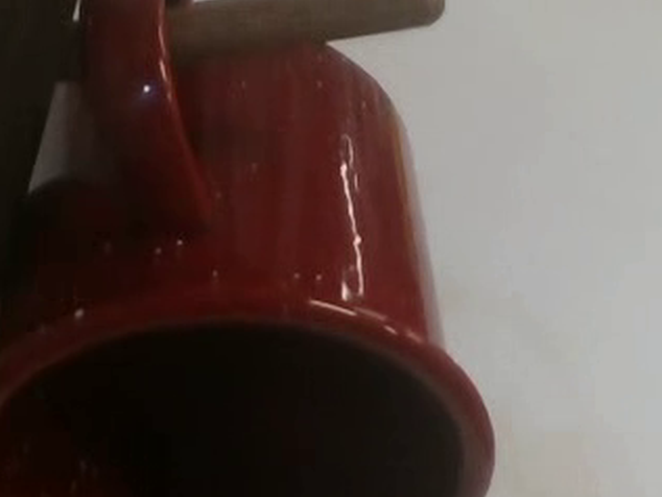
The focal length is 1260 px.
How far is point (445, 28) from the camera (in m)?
0.479
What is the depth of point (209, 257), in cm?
20.5
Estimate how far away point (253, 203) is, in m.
0.215
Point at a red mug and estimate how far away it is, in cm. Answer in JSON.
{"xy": [220, 362], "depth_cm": 29.9}
